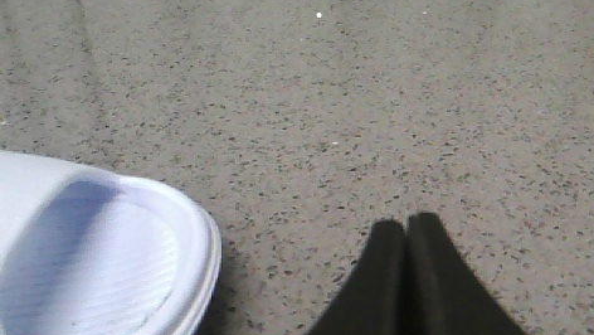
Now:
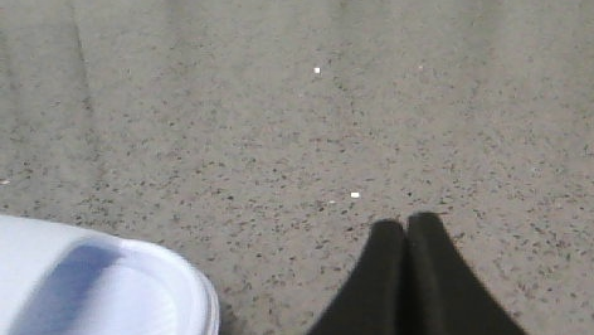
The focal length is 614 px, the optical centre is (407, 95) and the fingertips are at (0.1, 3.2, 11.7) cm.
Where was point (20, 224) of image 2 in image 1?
[18, 163]
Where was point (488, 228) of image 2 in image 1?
[494, 169]
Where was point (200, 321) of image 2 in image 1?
[201, 256]
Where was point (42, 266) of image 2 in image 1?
[38, 202]
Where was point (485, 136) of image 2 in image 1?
[491, 80]
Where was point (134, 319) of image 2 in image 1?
[134, 252]
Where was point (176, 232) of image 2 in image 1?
[177, 171]
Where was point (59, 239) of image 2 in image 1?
[57, 177]
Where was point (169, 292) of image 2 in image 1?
[170, 227]
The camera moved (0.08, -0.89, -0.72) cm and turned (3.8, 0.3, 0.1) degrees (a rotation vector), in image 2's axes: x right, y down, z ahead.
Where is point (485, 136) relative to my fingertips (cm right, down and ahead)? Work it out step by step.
Match in image 1: (491, 80)
Lens distortion: small
Corrected for the turn = (491, 80) rotated by (-3.8, -0.3, -0.1) degrees = (488, 121)
Shift in y = 121 - 136 = -15 px
Pixels from centre = 121 - 95 = 26 px
Depth = (focal length · move down - pixels from centre · move ahead) / shift = (614 · (-0.89) - 26 · (-0.72)) / (-15) = (-546.46 - (-18.72)) / (-15) = -527.74 / (-15) = 35.2 cm
Right of the camera = (x - centre x) · depth / focal length = (485 - 407) · 35.2 / 614 = 4.5 cm
Down from the camera = (y - centre y) · depth / focal length = (136 - 95) · 35.2 / 614 = 2.4 cm
From the fingertips = (right, down, depth) - fingertips = (4.5, 2.4, 35.2) - (0.1, 3.2, 11.7) = (4.4, -0.8, 23.5) cm
Is that point where the fingertips would close? no
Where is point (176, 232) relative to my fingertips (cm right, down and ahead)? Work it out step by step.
Match in image 1: (177, 171)
Lens distortion: small, but the shift is too small to rely on once the turn is undone
Depth ≈ 26.5 cm
Right of the camera = (x - centre x) · depth / focal length = (176 - 407) · 26.5 / 614 = -10.0 cm
Down from the camera = (y - centre y) · depth / focal length = (232 - 95) · 26.5 / 614 = 5.9 cm
From the fingertips = (right, down, depth) - fingertips = (-10.0, 5.9, 26.5) - (0.1, 3.2, 11.7) = (-10.1, 2.7, 14.8) cm
Is that point where the fingertips would close? no
